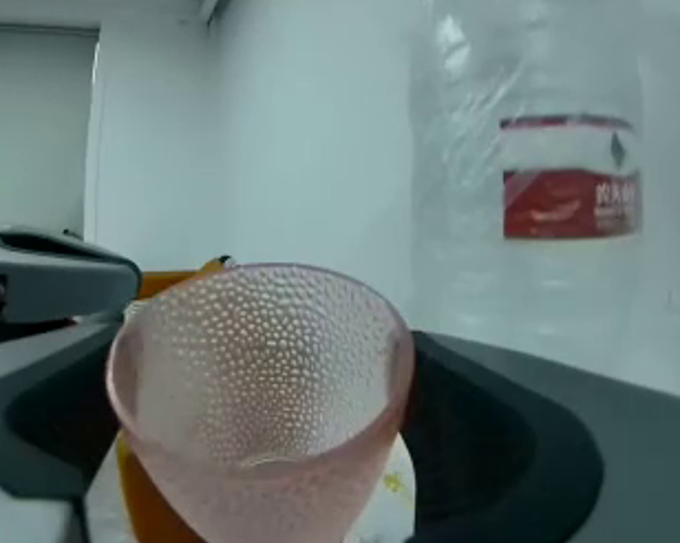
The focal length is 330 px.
Range to point (334,54)? No need to be exact.
0.99 metres
I need to know if point (332,261) is closer than 0.65 metres to the camera. Reply YES or NO.
NO
Nearer to camera: point (398,259), or point (188,219)?
point (398,259)
Give me the direct distance from point (398,259) to point (347,199). No need to be exact.
0.27 metres
Tell me the distance between the camera and point (272,210). No need to be exact.
1.54 metres
Check whether the distance from the camera to point (111,82) is below 3 metres. Reply YES or NO.
YES
Distance of point (347,199) from the lens? No need to be exact.
1.06 metres
